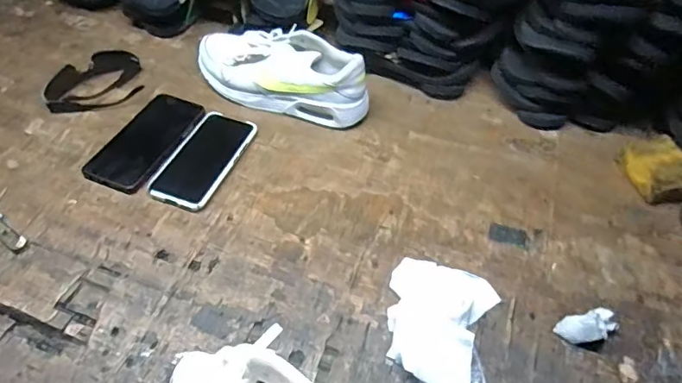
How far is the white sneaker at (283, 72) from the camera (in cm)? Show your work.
Edge pixels: (197, 49), (367, 91)
True span across the view ≈ 25.5 cm
Span in the image = √((367 - 197)² + (91 - 49)²) = 175 px
Focal length ≈ 490 px
Depth = focal length · true span / span in the image = 490 · 25.5 / 175 = 71.4 cm
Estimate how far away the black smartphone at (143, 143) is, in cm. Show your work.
Edge pixels: (105, 186), (192, 102)
True span across the view ≈ 16.5 cm
Span in the image = √((192 - 105)² + (186 - 102)²) = 121 px
Depth = focal length · true span / span in the image = 490 · 16.5 / 121 = 66.8 cm
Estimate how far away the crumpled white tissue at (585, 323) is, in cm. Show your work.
Edge pixels: (552, 331), (614, 315)
True span across the view ≈ 6.5 cm
Span in the image = √((614 - 552)² + (331 - 315)²) = 64 px
Depth = focal length · true span / span in the image = 490 · 6.5 / 64 = 49.8 cm
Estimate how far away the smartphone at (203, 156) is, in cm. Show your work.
Edge pixels: (232, 118), (170, 204)
True span across the view ≈ 13.8 cm
Span in the image = √((232 - 170)² + (204 - 118)²) = 106 px
Depth = focal length · true span / span in the image = 490 · 13.8 / 106 = 63.8 cm
